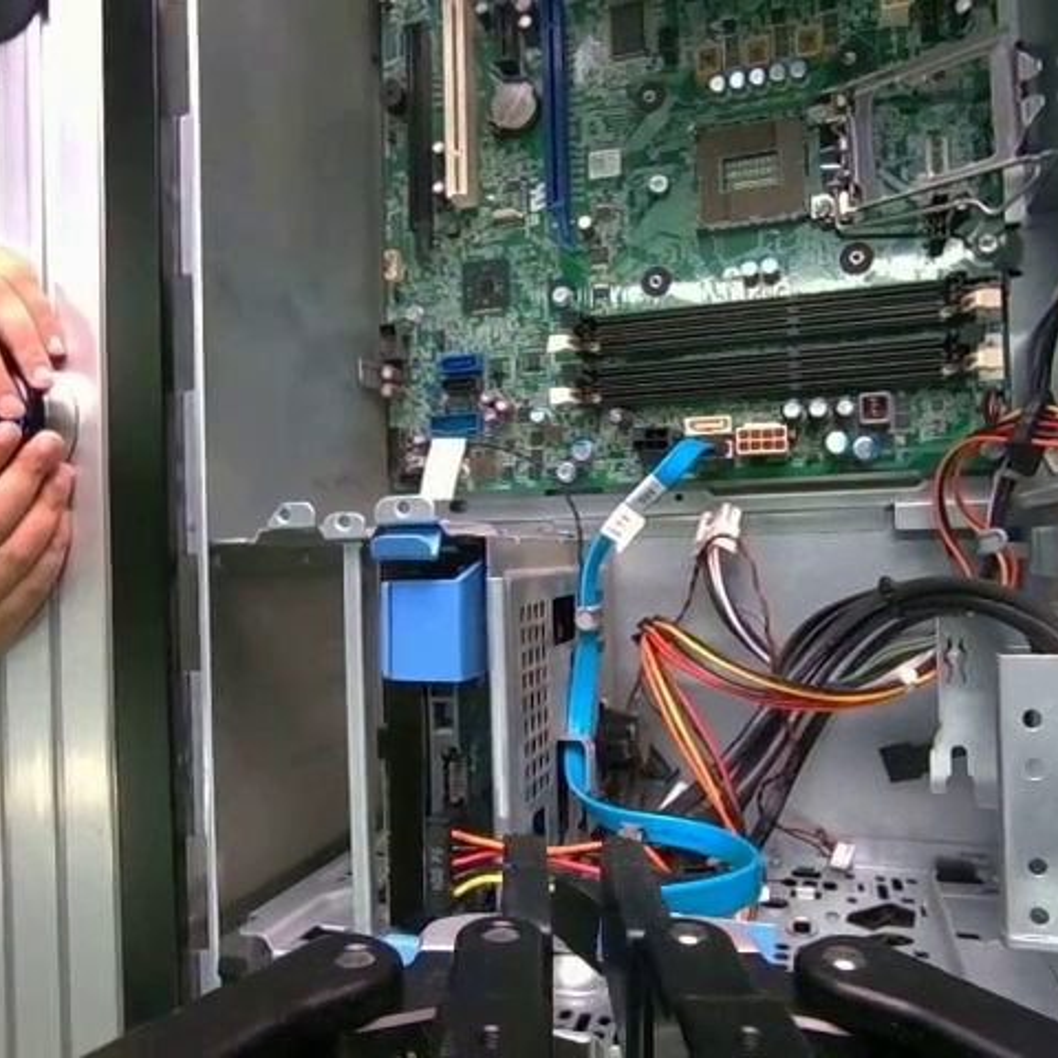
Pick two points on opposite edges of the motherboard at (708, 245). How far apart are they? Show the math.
Actual size ≈ 25.0 cm
Endpoints: (386, 245), (1003, 245)
Size in pixels = 1003 - 386 = 617 px
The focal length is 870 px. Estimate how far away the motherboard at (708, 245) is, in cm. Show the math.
Distance from the camera = focal length * actual size / size in pixels = 870 * 25.0 / 617 = 35.3 cm
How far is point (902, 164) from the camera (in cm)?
32.5
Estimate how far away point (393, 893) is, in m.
0.238
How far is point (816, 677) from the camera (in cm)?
29.6
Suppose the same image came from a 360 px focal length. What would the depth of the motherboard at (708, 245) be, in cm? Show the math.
Distance from the camera = focal length * actual size / size in pixels = 360 * 25.0 / 617 = 14.6 cm
